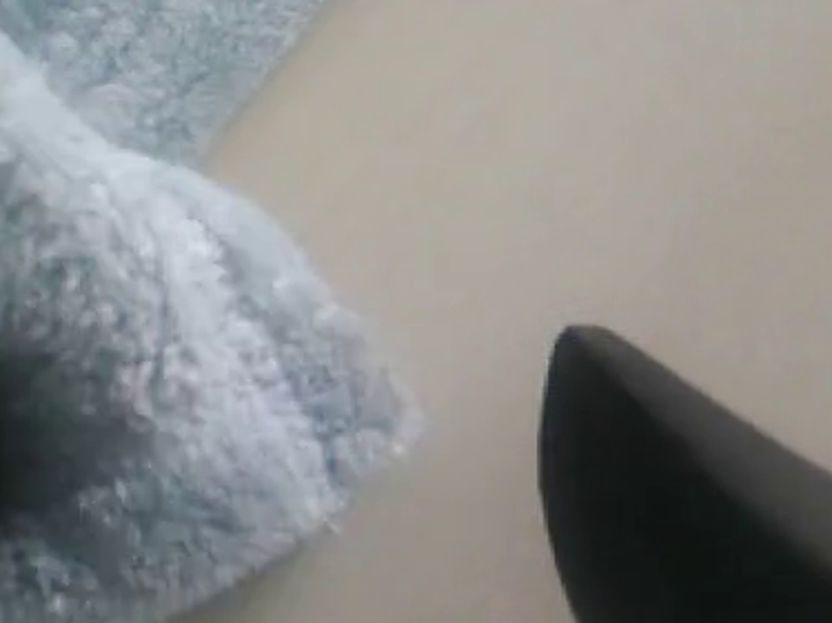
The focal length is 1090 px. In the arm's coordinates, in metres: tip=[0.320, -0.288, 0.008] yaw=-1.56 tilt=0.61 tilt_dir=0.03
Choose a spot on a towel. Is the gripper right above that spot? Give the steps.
Towel: at (116, 220)
Where the gripper would land: (283, 460)
Gap right in the picture ≈ -0.018 m
Gap up in the picture ≈ 0.025 m
Picture right, in the arm's axes = (cos(yaw), sin(yaw)) = (cos(-1.56), sin(-1.56)) = (0.011, -1.000)
Picture up, in the arm's axes = (-sin(yaw), cos(yaw)) = (1.000, 0.011)
Move = gap right × picture right + gap up × picture up = -0.018 × (0.011, -1.000) + 0.025 × (1.000, 0.011) = (0.025, 0.018) m
New position = tip + move = (0.320, -0.288) + (0.025, 0.018) = (0.345, -0.270) m
Distance to move = √(0.025² + 0.018²) = 0.031 m
Lined up (within 0.02 m)? 0.031 ≥ 0.02, so no
